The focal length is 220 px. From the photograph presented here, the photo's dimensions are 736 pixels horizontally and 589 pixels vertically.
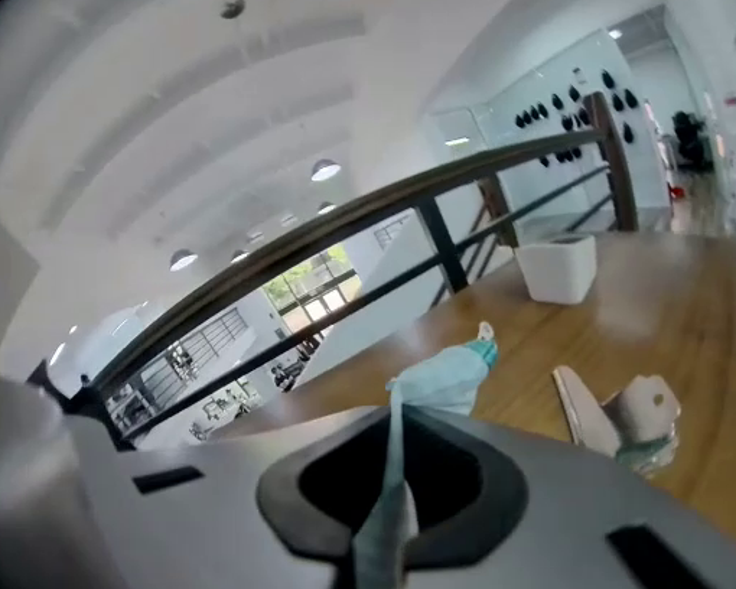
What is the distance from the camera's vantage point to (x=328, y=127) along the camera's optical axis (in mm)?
4035

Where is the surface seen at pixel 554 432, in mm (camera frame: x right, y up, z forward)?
(143, -110, 115)

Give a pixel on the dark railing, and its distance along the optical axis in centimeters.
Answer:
(370, 214), 53.2 centimeters

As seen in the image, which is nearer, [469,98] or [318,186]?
[469,98]

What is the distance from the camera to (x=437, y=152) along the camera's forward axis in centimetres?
288.5

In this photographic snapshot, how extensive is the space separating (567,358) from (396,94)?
12.251 ft

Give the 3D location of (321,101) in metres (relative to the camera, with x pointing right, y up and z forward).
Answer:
(-0.961, 3.521, 3.212)

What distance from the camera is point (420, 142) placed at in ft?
9.57

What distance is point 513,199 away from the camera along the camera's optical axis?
354.1 centimetres

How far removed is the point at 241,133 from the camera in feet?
10.15

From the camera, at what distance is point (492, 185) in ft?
6.68

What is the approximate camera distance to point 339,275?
7873mm

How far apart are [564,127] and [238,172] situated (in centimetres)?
602.5

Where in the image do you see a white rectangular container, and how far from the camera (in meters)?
[559, 267], 0.213 meters

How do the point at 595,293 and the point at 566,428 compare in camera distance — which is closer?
the point at 566,428

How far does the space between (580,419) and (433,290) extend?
6.960 feet

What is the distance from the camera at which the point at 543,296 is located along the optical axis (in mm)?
255

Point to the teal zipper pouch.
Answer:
[443, 377]

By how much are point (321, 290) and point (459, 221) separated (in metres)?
6.35

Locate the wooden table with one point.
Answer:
[720,315]

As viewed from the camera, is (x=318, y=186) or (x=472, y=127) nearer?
(x=472, y=127)
